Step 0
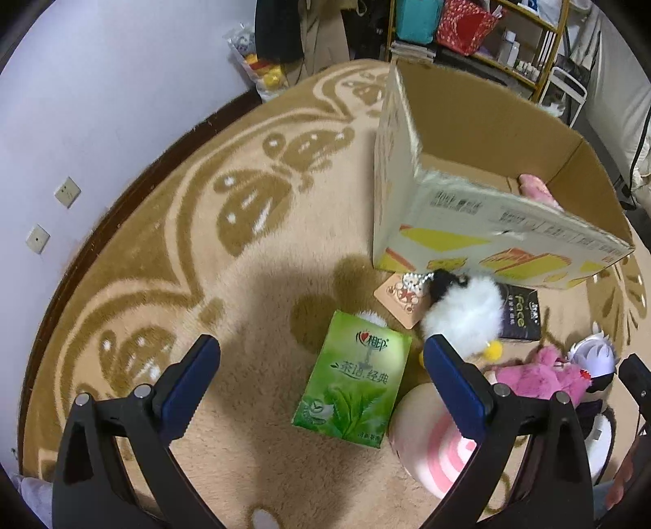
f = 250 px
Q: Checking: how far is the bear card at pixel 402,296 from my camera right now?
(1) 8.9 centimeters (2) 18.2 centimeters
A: 2
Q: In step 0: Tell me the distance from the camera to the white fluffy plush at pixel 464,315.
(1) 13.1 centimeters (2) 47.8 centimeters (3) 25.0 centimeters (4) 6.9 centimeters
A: 1
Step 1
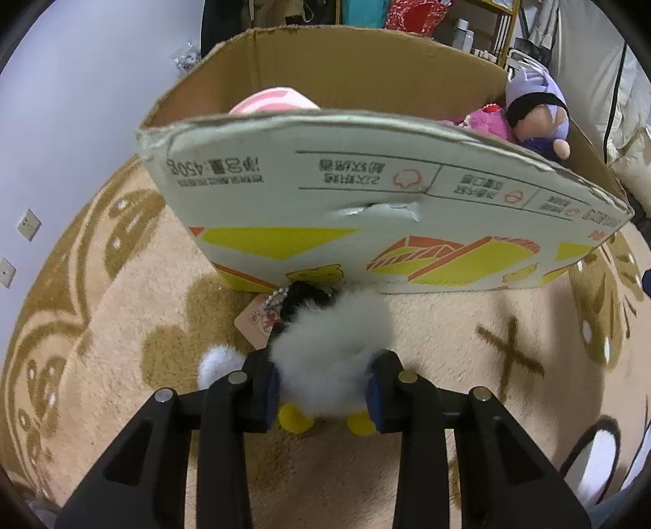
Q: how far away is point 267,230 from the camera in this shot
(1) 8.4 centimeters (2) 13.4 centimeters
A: 1
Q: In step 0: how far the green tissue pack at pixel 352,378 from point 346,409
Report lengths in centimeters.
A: 1.9 centimeters
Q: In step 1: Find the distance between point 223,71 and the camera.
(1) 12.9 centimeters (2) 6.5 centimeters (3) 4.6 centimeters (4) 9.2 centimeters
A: 4
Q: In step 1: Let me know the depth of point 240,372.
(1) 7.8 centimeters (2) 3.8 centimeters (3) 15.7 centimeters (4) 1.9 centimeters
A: 1
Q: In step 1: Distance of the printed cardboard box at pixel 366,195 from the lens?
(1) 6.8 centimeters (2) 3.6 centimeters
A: 1
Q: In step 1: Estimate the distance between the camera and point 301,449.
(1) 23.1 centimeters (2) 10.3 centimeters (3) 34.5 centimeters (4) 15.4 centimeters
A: 2
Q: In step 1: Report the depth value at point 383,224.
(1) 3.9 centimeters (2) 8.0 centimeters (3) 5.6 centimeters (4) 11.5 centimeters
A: 2
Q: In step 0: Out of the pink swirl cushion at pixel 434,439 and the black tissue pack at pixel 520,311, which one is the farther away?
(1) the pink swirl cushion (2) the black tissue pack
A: 2
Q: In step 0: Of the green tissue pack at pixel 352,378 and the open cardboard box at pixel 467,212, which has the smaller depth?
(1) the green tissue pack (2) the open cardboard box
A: 2
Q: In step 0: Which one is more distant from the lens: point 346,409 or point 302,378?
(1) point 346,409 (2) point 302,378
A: 2
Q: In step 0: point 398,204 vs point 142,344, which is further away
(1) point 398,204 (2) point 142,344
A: 2
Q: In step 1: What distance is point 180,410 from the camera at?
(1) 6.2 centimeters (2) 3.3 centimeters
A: 1
